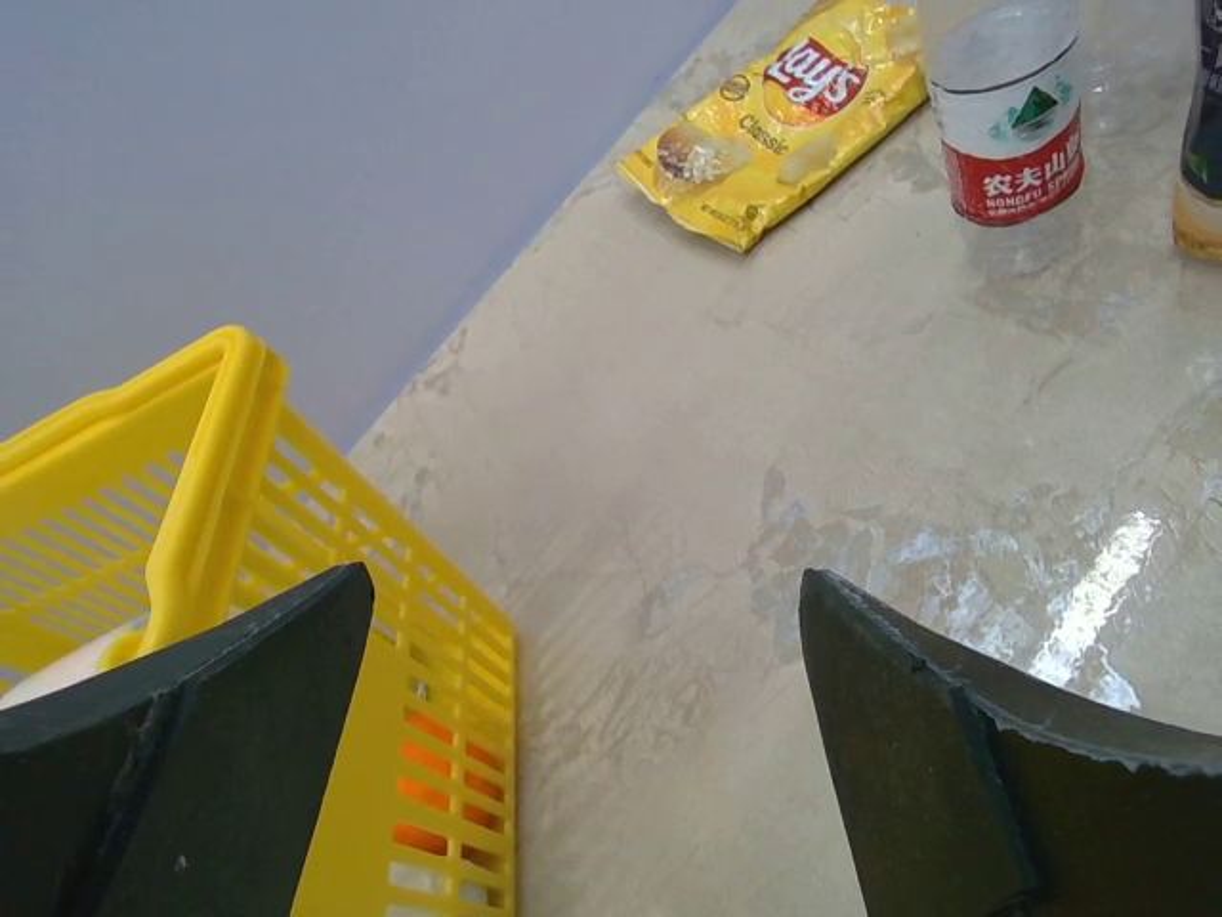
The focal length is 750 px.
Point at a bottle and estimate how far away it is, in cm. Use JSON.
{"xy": [1003, 65], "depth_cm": 32.0}
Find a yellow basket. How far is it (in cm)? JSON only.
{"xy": [176, 497], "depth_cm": 24.2}
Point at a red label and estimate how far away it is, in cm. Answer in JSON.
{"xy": [995, 191], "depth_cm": 37.1}
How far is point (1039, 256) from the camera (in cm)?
40.9
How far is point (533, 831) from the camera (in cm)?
38.4
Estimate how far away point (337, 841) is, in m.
0.264
